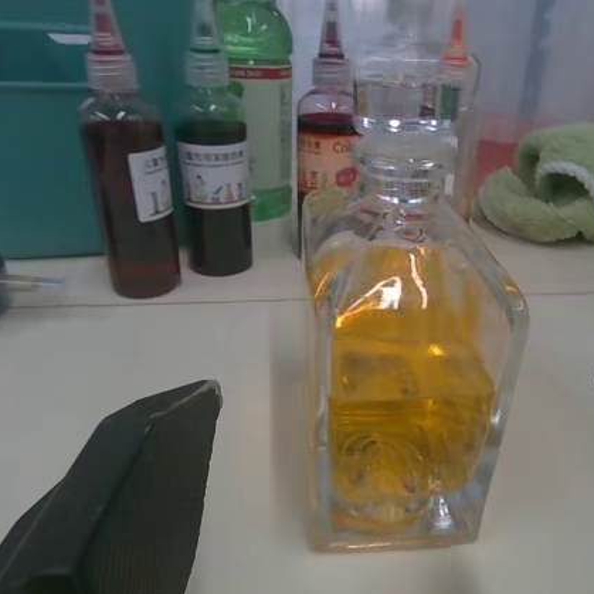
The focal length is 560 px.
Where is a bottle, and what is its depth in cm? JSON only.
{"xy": [122, 135], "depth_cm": 25.7}
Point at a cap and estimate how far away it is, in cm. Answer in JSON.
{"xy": [109, 64], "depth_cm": 25.1}
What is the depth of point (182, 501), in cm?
7.9
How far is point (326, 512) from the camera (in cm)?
16.3
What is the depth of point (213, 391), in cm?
9.8
